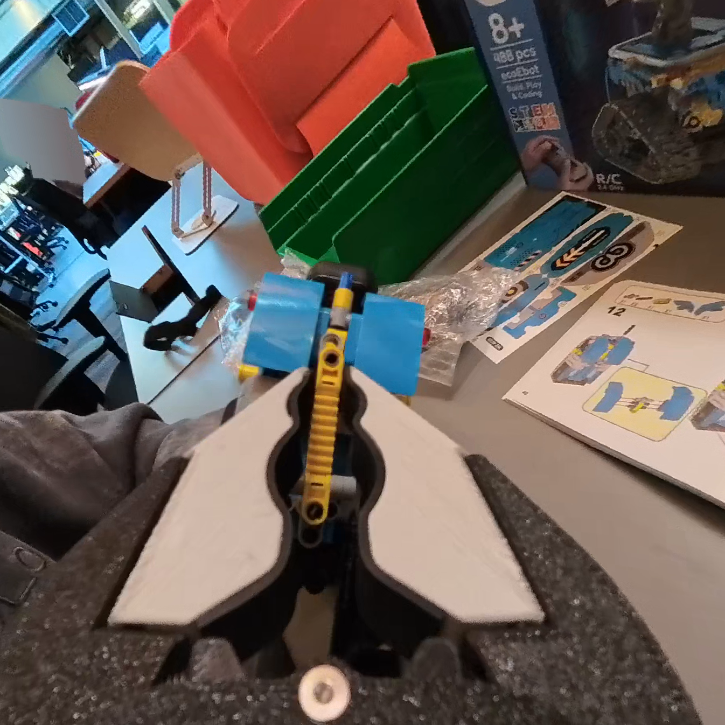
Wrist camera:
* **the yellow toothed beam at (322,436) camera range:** 13.1 centimetres
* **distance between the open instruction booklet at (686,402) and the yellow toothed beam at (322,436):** 24.0 centimetres
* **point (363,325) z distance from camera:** 16.2 centimetres
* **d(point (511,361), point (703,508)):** 16.0 centimetres
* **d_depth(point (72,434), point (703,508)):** 13.0 centimetres
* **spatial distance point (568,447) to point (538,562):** 24.7 centimetres
